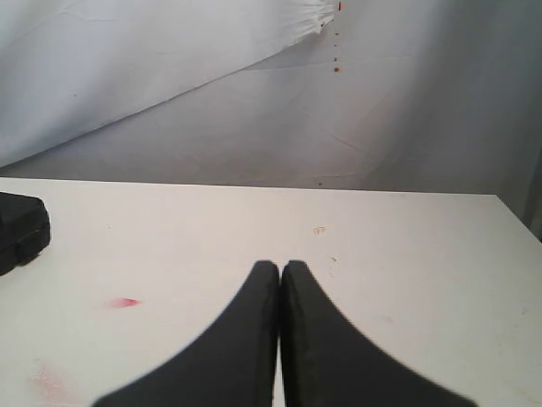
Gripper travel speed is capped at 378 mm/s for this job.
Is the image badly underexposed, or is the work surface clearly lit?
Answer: Clearly lit
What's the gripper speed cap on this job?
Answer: The gripper travel speed is capped at 378 mm/s.
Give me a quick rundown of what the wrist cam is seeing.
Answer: A mostly empty white tabletop with some reddish stains, backed by a grey-white wall or panel with a loose pale sheet across its upper left. A black object is cut off at the left edge. The dark gripper fingers point up from the bottom of the frame.
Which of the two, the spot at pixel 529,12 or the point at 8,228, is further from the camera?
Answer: the spot at pixel 529,12
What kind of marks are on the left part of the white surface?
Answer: Reddish-pink stains or smudges
